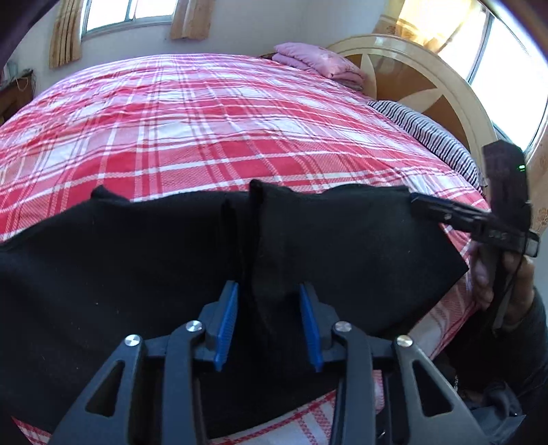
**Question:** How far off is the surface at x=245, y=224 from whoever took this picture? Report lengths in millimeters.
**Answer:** About 123 mm.

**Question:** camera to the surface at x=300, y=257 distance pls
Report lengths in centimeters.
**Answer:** About 13.1 cm.

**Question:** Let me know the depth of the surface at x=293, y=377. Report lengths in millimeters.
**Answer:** About 98 mm.

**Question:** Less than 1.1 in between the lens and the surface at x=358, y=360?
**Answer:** No.

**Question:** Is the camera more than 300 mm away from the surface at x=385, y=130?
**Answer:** Yes.

